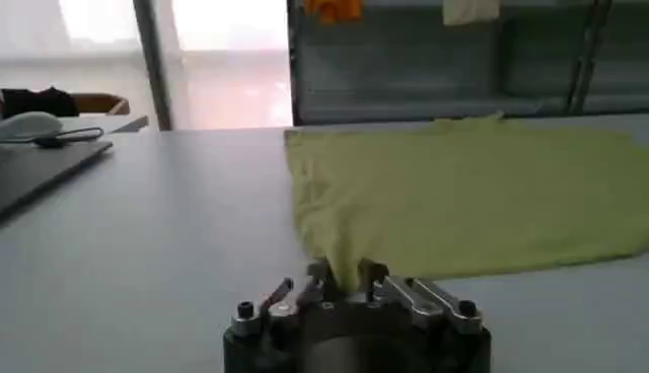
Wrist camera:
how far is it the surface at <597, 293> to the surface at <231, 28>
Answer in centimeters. 173.0
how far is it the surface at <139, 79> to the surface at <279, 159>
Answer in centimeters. 159.8
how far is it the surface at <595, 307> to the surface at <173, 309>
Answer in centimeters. 24.5
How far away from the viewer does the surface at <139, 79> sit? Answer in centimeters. 168.8
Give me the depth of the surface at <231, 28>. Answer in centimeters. 158.7
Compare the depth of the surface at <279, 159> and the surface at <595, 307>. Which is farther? surface at <279, 159>
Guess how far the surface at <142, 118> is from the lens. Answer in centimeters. 78.1
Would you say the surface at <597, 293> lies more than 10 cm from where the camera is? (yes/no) yes
